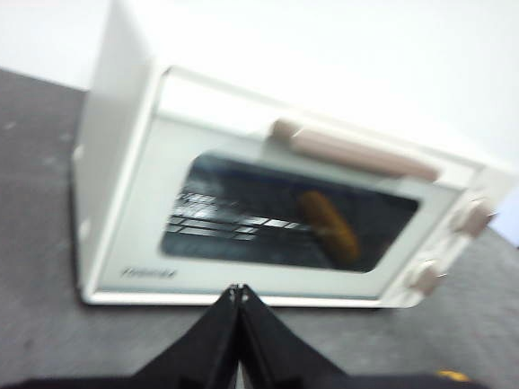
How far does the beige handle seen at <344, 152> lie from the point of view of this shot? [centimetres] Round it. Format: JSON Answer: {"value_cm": 26}
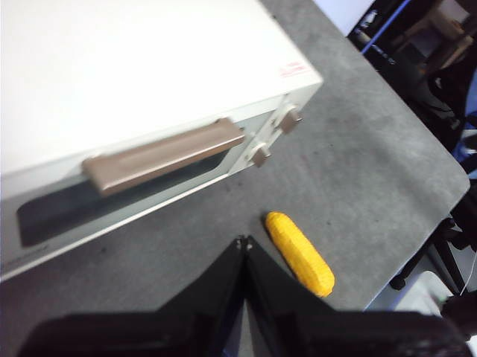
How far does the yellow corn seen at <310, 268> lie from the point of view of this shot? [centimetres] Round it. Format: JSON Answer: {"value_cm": 45}
